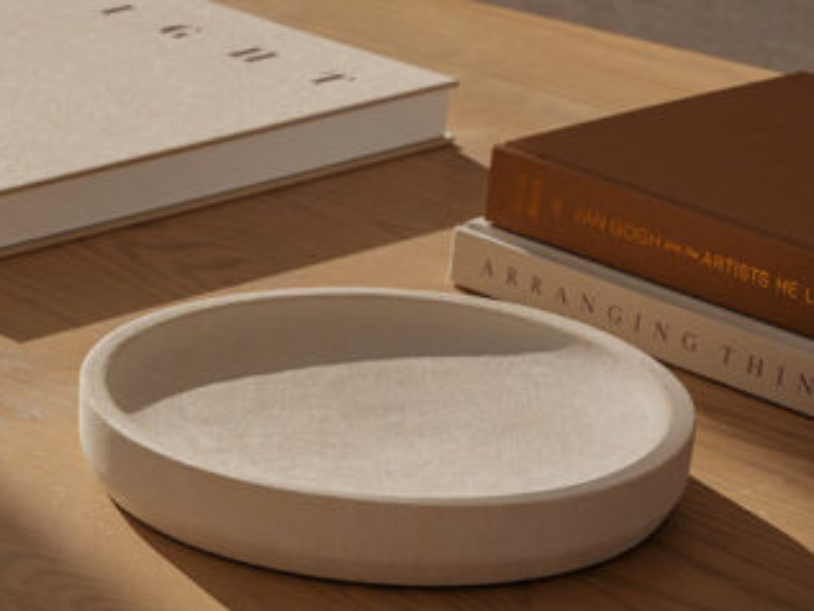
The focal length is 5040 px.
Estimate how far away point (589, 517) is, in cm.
187.4
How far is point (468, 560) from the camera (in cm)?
187.5
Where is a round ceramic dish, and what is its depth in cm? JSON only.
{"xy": [386, 435], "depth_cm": 196.0}
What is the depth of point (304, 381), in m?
2.009
